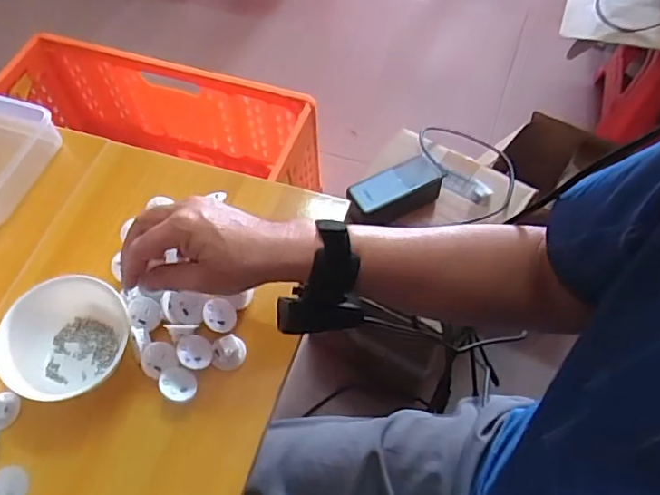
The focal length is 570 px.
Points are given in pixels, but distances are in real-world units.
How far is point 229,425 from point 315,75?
132.6 cm

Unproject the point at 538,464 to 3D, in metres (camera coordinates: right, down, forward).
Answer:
(0.135, 0.141, 0.379)

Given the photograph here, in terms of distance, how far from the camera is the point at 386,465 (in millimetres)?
540

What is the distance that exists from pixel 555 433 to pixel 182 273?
29.1cm

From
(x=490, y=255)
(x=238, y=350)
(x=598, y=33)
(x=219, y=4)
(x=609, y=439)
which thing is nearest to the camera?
(x=609, y=439)

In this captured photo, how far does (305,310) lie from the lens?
47.5 cm

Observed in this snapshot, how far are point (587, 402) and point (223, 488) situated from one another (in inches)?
12.02

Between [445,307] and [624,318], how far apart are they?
160mm

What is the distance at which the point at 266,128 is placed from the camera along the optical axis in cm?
105.3

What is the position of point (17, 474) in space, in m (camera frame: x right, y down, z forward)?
(-0.258, 0.188, 0.452)

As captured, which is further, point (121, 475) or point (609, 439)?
point (121, 475)

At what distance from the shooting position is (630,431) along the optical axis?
30.7 centimetres

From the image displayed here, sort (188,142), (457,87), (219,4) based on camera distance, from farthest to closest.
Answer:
1. (457,87)
2. (219,4)
3. (188,142)

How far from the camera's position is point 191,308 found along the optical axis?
52.7 cm

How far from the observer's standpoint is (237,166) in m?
1.176

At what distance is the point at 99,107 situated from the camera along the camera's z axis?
1.184 meters

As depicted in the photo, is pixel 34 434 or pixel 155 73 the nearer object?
pixel 34 434

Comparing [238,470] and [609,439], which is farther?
[238,470]

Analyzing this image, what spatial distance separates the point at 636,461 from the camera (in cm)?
29.9

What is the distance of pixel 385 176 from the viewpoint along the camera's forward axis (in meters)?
0.790

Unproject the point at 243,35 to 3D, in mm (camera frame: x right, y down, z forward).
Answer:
(-244, -595, 1577)

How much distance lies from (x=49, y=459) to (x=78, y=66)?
0.859 meters

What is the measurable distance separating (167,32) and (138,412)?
1.341m
